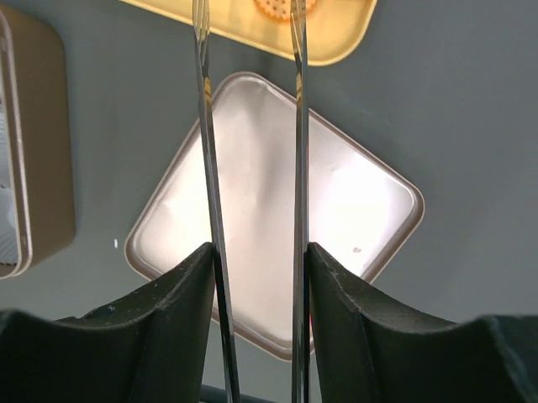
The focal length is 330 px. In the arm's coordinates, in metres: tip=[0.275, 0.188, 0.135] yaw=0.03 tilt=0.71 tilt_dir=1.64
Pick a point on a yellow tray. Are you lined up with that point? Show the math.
Yellow tray: at (337, 21)
Going straight down, the gripper lands at: (268, 204)
Offset right in the picture ~ 0.049 m
Offset up in the picture ~ 0.136 m
Picture right, in the arm's axes = (cos(yaw), sin(yaw)) = (cos(0.03), sin(0.03)) = (1.000, 0.030)
Picture up, in the arm's axes = (-sin(yaw), cos(yaw)) = (-0.030, 1.000)
Move = offset right * picture right + offset up * picture up = 0.049 * (1.000, 0.030) + 0.136 * (-0.030, 1.000) = (0.045, 0.137) m
New position = tip + move = (0.275, 0.188) + (0.045, 0.137) = (0.320, 0.325) m
Distance to move = sqrt(0.045**2 + 0.137**2) = 0.144 m
Lined up (within 0.02 m)? 0.144 >= 0.02, so no
